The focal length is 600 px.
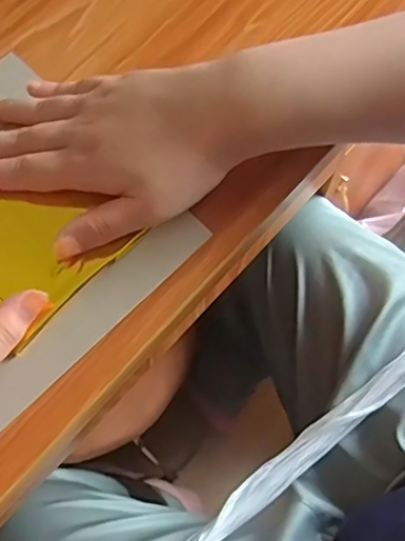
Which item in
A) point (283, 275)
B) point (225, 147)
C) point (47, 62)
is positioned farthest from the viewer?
point (283, 275)

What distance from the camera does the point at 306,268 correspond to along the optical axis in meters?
0.579

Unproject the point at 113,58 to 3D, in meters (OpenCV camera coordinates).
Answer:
(-0.061, -0.144, 0.402)

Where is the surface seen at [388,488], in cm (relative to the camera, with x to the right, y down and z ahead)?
(14.9, 17.4, 49.4)

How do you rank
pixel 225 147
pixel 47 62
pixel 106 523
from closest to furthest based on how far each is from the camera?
pixel 225 147 → pixel 47 62 → pixel 106 523

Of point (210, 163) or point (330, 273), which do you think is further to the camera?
point (330, 273)

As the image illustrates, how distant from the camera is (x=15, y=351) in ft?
1.081

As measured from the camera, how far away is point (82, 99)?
1.137ft

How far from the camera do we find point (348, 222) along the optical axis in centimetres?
61.2

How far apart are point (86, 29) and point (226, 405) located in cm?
71.2

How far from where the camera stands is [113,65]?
402 mm

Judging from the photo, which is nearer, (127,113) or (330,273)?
(127,113)

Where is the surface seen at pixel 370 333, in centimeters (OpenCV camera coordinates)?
(15.0, 5.5, 54.2)

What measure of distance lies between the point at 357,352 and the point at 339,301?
0.158ft

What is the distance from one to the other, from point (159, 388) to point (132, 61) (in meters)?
0.343

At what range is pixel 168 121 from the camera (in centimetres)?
31.8

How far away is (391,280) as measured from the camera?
21.88 inches

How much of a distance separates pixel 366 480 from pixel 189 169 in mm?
341

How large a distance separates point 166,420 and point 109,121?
0.736m

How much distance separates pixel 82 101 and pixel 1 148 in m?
0.055

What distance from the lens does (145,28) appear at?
404 mm

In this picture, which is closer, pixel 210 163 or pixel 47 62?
pixel 210 163

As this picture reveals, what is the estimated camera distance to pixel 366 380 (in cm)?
53.0
